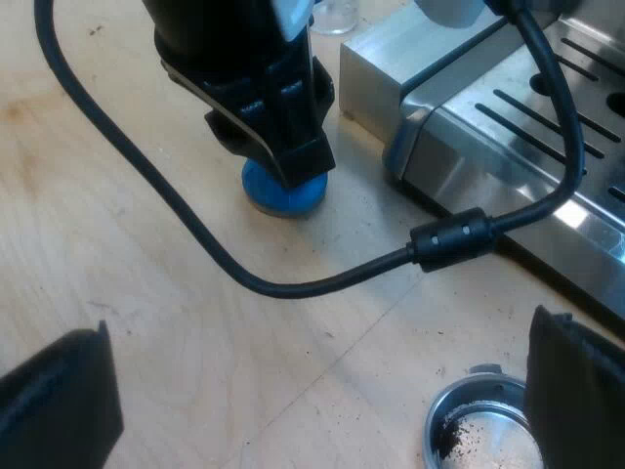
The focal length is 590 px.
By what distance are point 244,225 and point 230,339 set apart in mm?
73

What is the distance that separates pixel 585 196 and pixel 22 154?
328mm

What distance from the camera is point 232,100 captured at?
0.23 meters

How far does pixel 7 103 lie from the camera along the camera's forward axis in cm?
40.7

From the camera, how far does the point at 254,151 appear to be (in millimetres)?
257

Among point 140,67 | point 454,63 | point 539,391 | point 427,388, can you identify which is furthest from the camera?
point 140,67

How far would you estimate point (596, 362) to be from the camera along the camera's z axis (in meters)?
0.09

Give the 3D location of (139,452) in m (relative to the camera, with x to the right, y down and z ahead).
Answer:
(-0.082, 0.094, 0.272)

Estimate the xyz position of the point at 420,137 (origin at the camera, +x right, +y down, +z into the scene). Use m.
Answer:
(0.053, -0.058, 0.319)

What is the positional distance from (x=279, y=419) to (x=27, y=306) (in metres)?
0.15

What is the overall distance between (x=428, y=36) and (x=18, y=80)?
0.927 feet

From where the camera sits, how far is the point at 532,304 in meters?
0.31

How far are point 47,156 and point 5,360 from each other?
0.14m

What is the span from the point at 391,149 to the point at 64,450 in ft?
0.91

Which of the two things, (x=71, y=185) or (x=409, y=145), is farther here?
(x=71, y=185)

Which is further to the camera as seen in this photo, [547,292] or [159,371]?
[547,292]

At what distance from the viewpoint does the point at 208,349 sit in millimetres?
301

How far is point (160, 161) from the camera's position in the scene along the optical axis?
375mm

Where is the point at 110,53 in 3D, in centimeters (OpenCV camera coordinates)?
(-15.3, -13.9, 43.7)

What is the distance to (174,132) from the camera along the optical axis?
1.277 ft

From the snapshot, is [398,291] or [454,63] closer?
[398,291]

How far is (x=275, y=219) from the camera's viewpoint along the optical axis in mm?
347

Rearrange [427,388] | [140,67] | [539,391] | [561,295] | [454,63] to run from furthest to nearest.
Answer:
[140,67] → [454,63] → [561,295] → [427,388] → [539,391]
